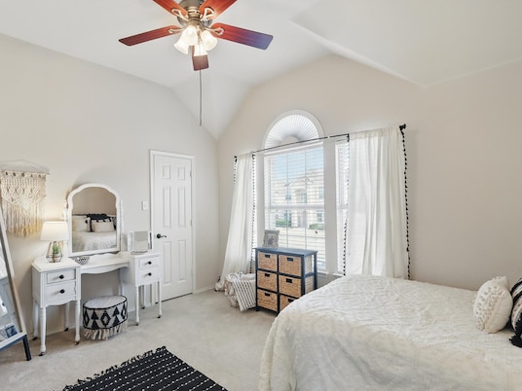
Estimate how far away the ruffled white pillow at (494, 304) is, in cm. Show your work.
Endpoints: (492, 278), (492, 333)
Actual size ≈ 29.3 cm
Apparent size = 333 − 278 = 55 px
Focal length ≈ 280 px
Depth = focal length × actual size ÷ apparent size = 280 × 29.3 ÷ 55 = 149.2 cm
